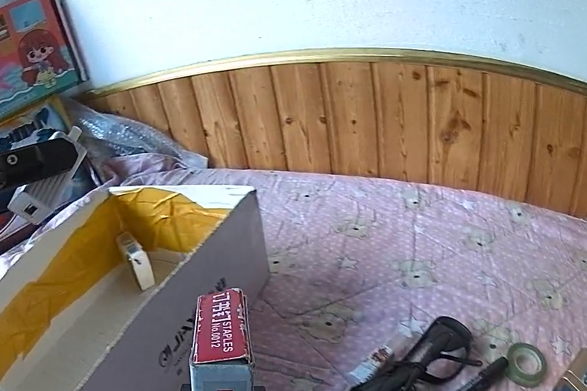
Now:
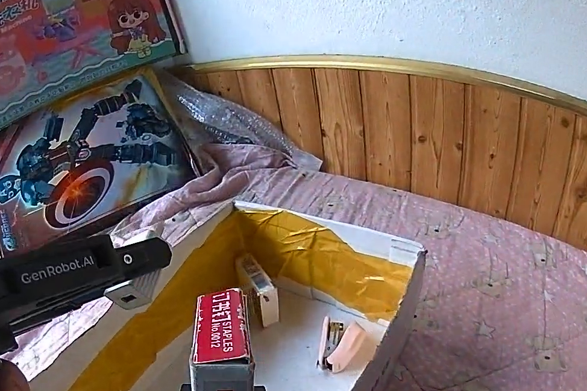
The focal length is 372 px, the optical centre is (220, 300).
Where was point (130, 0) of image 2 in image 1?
[37, 37]
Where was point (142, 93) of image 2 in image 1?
[49, 119]
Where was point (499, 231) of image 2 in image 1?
[369, 186]
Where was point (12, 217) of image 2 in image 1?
out of view
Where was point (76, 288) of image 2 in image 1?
moved
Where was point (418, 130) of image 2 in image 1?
[284, 113]
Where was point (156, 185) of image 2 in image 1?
[63, 197]
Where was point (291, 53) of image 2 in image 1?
[171, 67]
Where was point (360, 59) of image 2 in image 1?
[227, 61]
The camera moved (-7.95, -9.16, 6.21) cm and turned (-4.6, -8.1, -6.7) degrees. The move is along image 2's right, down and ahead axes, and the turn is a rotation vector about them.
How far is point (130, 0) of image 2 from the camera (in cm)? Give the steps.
Match in image 1: (37, 37)
Lens distortion: too large to triangulate
Depth by eye ≈ 59.4 cm
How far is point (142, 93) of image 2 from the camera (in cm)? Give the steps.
Match in image 1: (49, 119)
Lens distortion: too large to triangulate
Depth by eye ≈ 69.4 cm
